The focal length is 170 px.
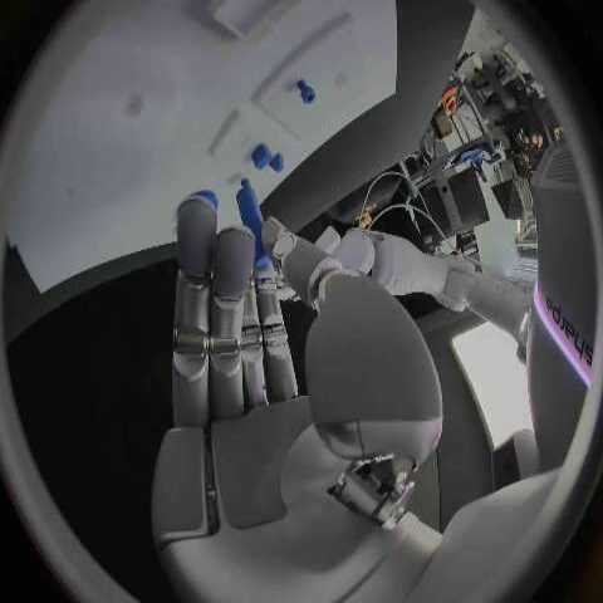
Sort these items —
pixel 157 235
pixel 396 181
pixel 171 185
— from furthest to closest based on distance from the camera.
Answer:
pixel 396 181 > pixel 157 235 > pixel 171 185

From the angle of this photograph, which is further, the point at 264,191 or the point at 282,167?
the point at 264,191

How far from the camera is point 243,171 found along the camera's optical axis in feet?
0.677

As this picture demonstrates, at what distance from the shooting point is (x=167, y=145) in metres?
0.103

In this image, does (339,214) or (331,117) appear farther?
(339,214)

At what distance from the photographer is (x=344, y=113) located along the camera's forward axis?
0.179 metres

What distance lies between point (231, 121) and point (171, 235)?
18.4 cm

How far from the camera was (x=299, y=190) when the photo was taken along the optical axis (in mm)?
381

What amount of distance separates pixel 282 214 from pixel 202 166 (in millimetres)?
342

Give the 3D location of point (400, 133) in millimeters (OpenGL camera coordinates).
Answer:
(251, 323, -287)

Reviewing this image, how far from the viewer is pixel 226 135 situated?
0.445ft

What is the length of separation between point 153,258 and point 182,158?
20.5 centimetres

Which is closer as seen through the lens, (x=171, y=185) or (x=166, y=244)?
(x=171, y=185)

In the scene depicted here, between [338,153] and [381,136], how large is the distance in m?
0.111

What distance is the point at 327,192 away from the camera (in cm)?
49.2

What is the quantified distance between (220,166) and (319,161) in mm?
206

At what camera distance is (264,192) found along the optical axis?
0.299 meters

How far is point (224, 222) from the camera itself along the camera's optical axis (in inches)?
12.00

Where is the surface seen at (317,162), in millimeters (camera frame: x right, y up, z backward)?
(43, 222, -296)

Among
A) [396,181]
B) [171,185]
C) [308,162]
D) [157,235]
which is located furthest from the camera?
[396,181]

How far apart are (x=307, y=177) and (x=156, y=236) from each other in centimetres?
30.8

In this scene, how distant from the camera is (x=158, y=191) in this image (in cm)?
14.0

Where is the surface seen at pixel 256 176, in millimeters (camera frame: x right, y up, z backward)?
(-61, 156, -235)
